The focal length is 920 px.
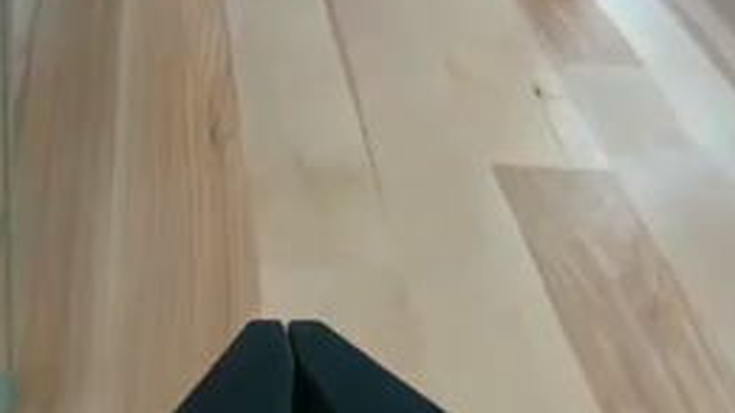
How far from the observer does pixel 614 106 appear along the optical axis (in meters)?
0.39

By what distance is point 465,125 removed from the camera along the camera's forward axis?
358 mm

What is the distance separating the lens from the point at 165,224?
28.2cm

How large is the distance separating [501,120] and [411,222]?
0.259ft

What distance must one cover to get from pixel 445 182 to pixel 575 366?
0.08 metres

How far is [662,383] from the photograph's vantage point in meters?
0.28

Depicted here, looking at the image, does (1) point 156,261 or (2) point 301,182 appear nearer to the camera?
(1) point 156,261

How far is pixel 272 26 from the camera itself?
1.271ft

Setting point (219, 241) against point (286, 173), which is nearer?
point (219, 241)

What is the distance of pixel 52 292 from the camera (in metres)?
0.25

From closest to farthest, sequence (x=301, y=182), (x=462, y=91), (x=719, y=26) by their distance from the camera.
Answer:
(x=301, y=182), (x=462, y=91), (x=719, y=26)

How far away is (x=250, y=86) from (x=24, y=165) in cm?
9.7

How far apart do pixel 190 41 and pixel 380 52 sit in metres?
0.08

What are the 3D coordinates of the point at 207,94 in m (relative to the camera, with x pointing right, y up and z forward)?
(-0.060, 0.042, 0.340)

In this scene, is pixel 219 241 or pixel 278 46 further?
pixel 278 46

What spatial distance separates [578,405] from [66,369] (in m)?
0.14

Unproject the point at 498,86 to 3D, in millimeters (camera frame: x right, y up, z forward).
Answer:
(51, 49, 385)

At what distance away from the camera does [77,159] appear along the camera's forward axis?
0.29 m

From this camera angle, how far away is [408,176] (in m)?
0.33

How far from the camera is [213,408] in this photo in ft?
0.26

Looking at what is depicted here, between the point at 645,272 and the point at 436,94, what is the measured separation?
0.349 ft

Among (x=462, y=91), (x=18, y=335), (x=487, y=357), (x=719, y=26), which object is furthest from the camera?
(x=719, y=26)

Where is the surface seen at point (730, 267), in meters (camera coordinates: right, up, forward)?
(0.117, -0.020, 0.325)
